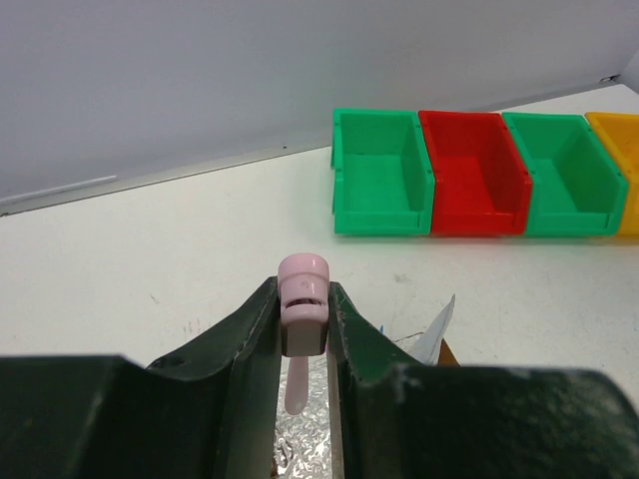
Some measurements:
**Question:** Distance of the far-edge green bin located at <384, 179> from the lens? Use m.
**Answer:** around 0.579 meters

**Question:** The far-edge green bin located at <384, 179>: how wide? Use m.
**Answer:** around 0.120 meters

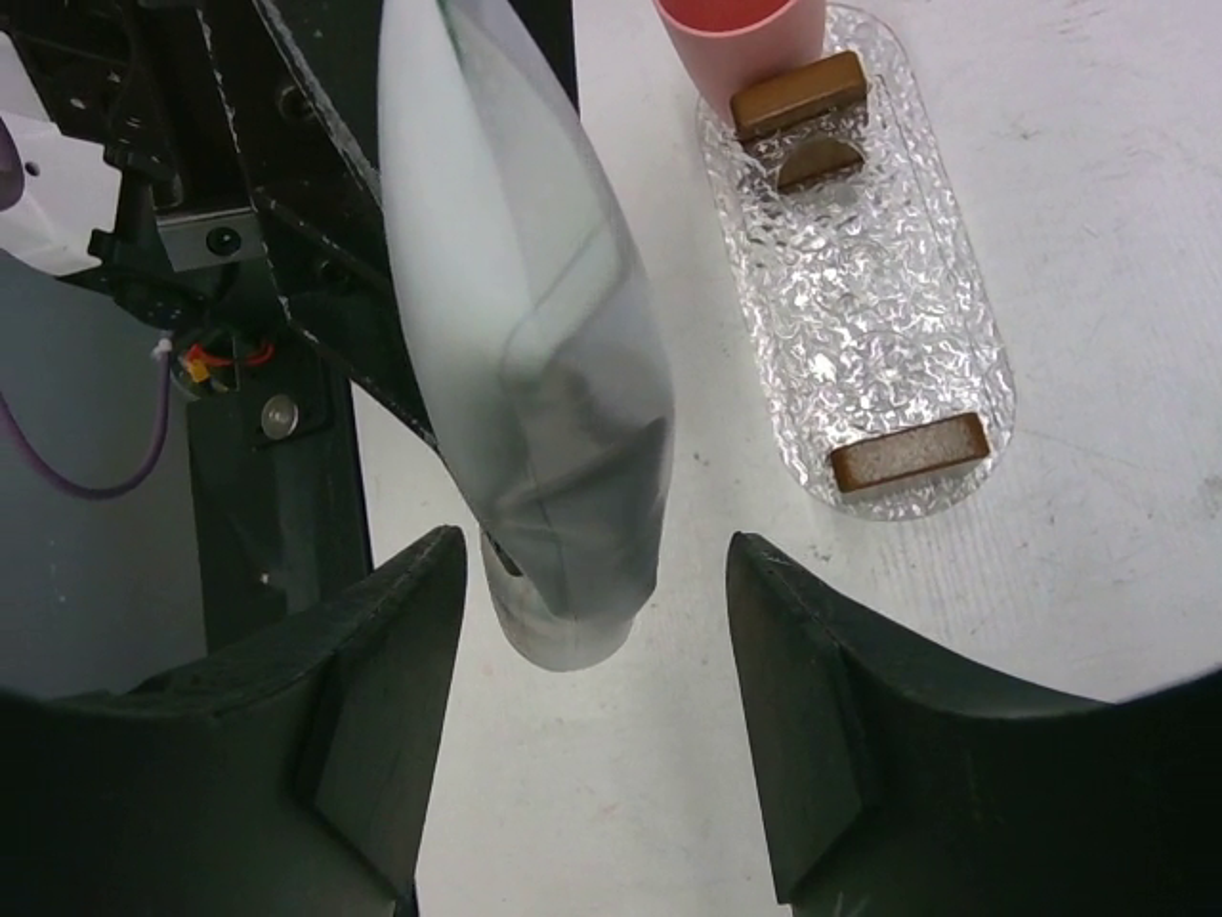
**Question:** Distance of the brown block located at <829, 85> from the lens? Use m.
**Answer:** around 0.330 meters

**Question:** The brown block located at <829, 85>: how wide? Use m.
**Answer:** around 0.022 meters

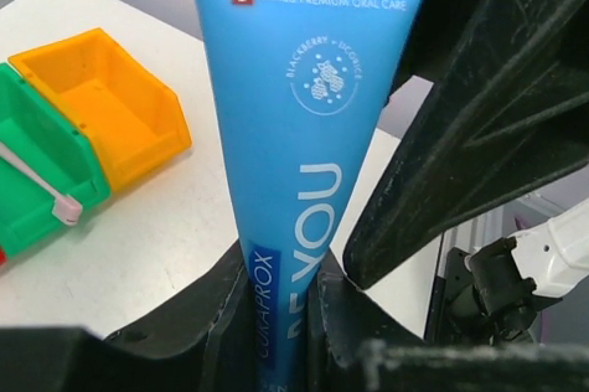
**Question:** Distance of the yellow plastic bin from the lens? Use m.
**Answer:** around 0.634 meters

